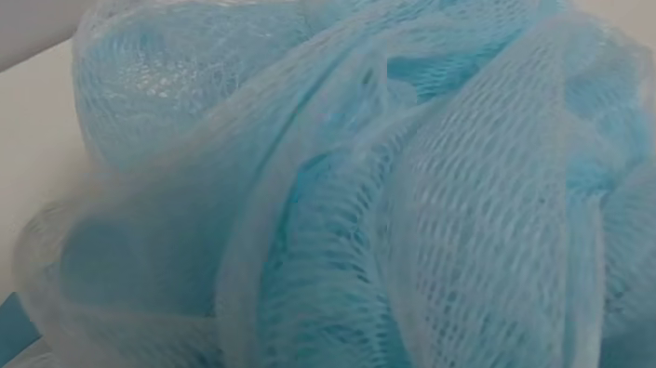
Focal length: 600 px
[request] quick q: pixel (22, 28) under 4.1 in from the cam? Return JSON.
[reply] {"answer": false}
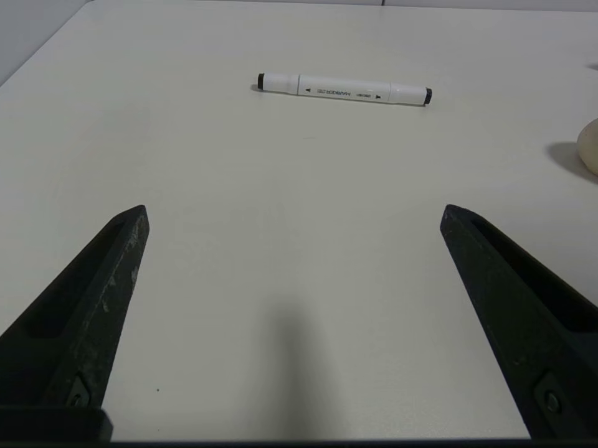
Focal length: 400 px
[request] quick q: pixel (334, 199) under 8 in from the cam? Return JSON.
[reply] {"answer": false}
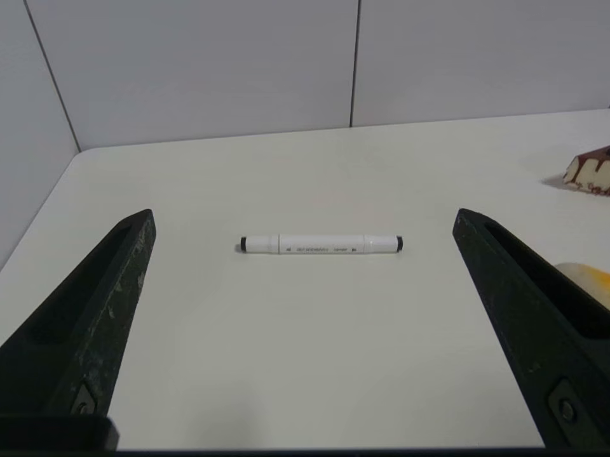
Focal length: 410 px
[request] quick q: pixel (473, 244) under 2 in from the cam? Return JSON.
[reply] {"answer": false}
